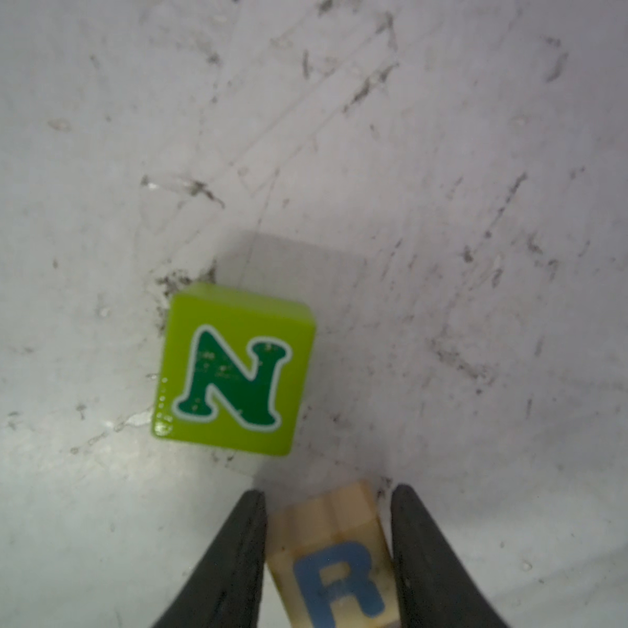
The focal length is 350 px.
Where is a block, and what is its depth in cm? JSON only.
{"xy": [238, 341], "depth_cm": 7.2}
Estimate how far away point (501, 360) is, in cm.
10.4
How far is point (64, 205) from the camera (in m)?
0.08
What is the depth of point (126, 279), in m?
0.09
